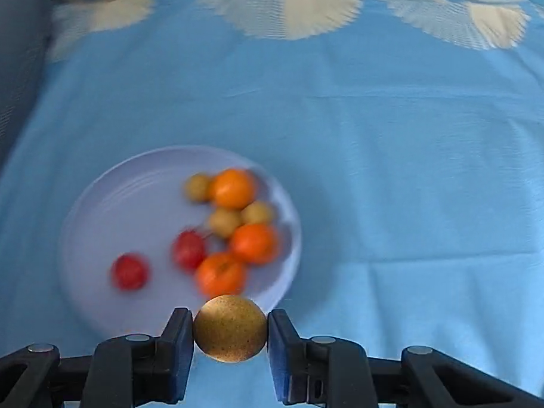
<question>If the gripper traveled in a straight line from the camera to each object, which trip would be longer, the orange fruit at [252, 242] or the tan round fruit at [229, 323]?</question>
<answer>The orange fruit</answer>
<question>Facing the lens head-on, would the blue patterned cloth at [468, 135] be off to your left or right?</question>
<answer>Left</answer>
<question>Counting pixel rows from the top of the image, which of the orange fruit at [252, 242] or the tan round fruit at [229, 323] has the higher row index?</question>
<answer>The tan round fruit</answer>
<question>A list sorted from nearest to farthest from the camera puts the tan round fruit at [229, 323] before the orange fruit at [252, 242]. Is that order wrong or correct?</question>
<answer>Correct</answer>
<question>After mirroring the image top-to-bottom, which would appear higher, the orange fruit at [252, 242] or the tan round fruit at [229, 323]?</question>
<answer>The tan round fruit</answer>
